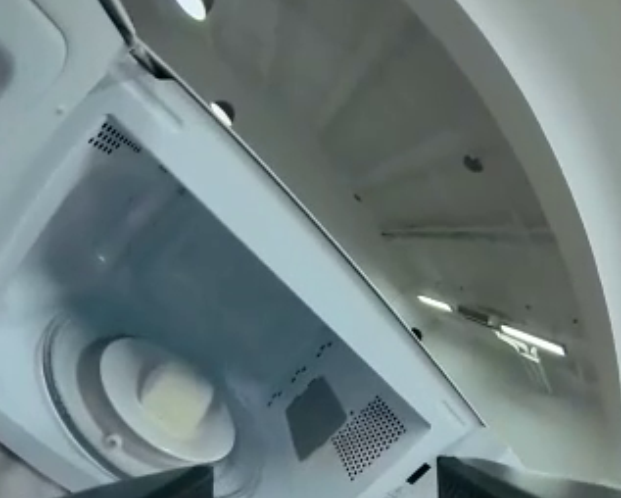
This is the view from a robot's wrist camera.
In this image, is the plate at pixel (122, 381) over 90 mm away from the camera? Yes or no?
Yes.
how far is it the plate at pixel (122, 381) to the surface at (343, 200)
Approx. 5311 mm.
Compute the depth of the surface at (349, 183) in camera coordinates.
Approx. 5325 mm.
Can you tell if the surface at (59, 451) is closer to the camera than the surface at (257, 100)? Yes or no?
Yes.
Check: the surface at (138, 175) nearer than 500 mm to camera? Yes or no?
Yes.
Nearer to camera: the surface at (334, 320), or the surface at (588, 324)?
The surface at (334, 320).
What is the true 3D distance from the surface at (588, 324) to the surface at (257, 100)?
Approx. 5281 mm.
Can you measure the surface at (349, 183) to the surface at (138, 175)?
Approx. 5262 mm.
